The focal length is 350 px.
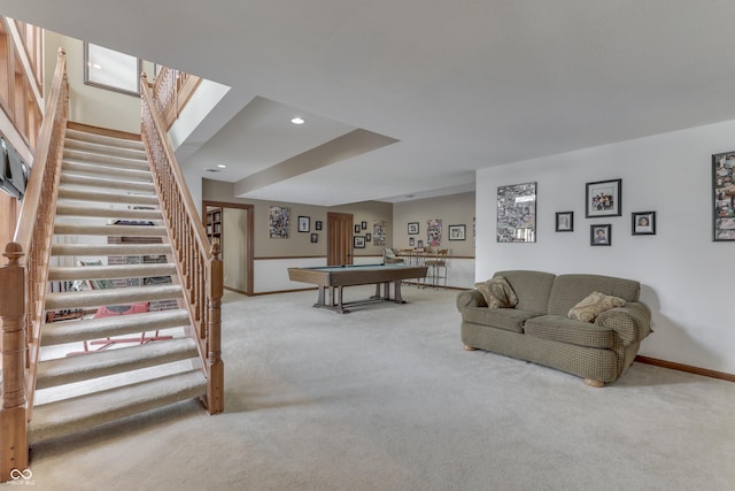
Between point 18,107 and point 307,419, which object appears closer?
point 307,419

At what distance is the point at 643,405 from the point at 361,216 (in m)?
8.22

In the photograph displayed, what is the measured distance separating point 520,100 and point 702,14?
3.63 feet

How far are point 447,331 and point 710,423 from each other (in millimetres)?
2568

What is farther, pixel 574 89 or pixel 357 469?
pixel 574 89

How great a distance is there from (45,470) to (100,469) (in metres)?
0.26

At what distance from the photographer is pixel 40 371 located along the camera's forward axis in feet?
6.82

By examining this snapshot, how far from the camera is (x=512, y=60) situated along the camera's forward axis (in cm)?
208

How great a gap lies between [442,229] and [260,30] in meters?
7.89

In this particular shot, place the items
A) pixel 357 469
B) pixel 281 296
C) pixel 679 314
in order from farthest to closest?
1. pixel 281 296
2. pixel 679 314
3. pixel 357 469

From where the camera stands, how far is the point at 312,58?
209cm

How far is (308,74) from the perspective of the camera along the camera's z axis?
2.29m

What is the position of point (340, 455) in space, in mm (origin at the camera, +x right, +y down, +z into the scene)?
(-145, 1132, 1867)

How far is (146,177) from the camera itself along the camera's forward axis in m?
4.21

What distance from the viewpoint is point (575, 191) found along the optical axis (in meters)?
3.99

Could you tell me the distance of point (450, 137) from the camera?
361 centimetres

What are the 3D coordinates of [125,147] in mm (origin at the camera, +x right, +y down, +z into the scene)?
(-3350, -1353, 4805)

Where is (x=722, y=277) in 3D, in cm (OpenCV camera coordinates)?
(315, 28, 307)

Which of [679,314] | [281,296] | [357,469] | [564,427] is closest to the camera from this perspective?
[357,469]

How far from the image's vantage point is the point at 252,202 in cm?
783

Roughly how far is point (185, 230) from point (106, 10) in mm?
1647

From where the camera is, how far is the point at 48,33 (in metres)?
5.70

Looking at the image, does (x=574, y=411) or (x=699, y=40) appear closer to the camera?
(x=699, y=40)
